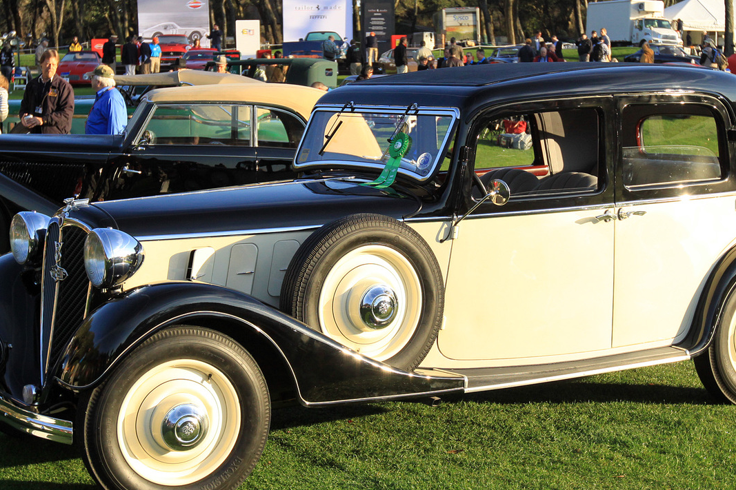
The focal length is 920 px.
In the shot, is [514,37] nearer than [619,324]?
No

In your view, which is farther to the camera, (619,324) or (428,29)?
(428,29)

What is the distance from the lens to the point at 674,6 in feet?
168

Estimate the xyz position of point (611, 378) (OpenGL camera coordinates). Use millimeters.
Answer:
(1462, -798, -5509)

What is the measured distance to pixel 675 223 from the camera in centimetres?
474

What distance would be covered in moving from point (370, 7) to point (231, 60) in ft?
77.8

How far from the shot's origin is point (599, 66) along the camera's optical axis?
16.0 ft

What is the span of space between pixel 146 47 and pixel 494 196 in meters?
28.4

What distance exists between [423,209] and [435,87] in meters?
0.69

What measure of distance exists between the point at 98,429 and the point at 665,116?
3318mm

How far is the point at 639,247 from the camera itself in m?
4.68

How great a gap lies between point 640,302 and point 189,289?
7.70 ft

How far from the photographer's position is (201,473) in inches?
150

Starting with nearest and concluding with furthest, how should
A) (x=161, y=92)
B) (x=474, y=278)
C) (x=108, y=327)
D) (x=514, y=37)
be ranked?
(x=108, y=327)
(x=474, y=278)
(x=161, y=92)
(x=514, y=37)

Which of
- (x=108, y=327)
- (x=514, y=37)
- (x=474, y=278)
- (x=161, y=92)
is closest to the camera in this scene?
(x=108, y=327)

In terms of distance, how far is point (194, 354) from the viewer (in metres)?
3.72

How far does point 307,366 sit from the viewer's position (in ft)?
12.8

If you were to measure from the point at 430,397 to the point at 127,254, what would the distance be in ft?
6.12

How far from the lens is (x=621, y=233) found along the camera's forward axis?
4.63 metres

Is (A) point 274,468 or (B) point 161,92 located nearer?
(A) point 274,468

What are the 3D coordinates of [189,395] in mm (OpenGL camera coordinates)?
(-720, -606, -3755)

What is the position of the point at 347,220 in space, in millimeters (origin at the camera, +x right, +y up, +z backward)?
(-87, 106, -4001)

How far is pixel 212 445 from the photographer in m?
3.84
